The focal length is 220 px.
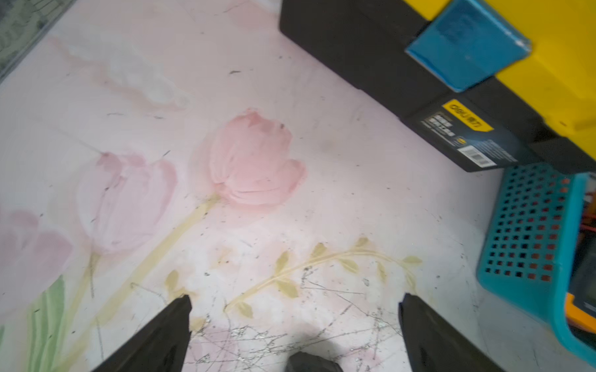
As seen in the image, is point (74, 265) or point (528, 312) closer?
point (74, 265)

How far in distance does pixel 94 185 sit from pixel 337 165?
26.3cm

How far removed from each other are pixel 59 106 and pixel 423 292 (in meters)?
0.46

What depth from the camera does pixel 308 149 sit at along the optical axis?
277mm

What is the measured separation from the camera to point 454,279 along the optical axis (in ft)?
0.98

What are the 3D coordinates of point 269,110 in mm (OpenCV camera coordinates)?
(-36, -87, 272)

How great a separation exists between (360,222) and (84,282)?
294 millimetres

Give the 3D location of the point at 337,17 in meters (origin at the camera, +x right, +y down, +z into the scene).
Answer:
(0.039, -0.157, 0.221)

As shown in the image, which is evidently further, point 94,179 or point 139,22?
point 139,22

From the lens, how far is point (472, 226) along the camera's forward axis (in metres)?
0.32

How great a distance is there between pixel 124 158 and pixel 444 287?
40.9 centimetres

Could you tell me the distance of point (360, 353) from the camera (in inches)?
10.20

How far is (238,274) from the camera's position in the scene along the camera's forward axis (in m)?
0.24

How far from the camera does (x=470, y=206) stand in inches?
12.58

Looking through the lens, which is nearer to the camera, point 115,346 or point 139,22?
point 115,346

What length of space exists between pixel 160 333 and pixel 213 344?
0.19 meters

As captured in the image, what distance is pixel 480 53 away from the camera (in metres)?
0.17

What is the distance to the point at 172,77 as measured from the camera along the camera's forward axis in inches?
9.93

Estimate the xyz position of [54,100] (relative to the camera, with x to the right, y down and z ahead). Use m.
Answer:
(-0.249, -0.082, 0.225)

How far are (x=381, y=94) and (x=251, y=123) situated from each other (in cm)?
17.0

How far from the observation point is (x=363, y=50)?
0.786ft
